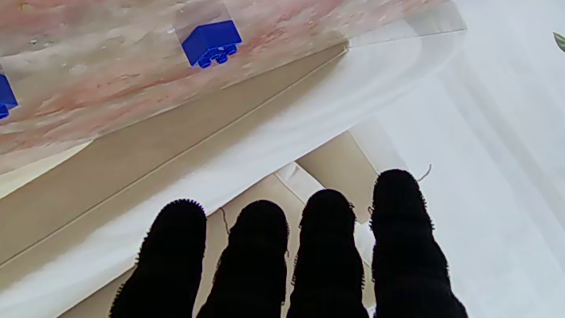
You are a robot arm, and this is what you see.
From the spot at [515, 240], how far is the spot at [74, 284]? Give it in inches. 23.7
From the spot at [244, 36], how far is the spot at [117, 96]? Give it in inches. 4.9
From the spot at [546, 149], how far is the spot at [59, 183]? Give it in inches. 28.9
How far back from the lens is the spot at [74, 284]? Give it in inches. 19.4
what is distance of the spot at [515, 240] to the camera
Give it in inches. 26.1
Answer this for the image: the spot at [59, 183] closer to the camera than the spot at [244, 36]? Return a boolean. False
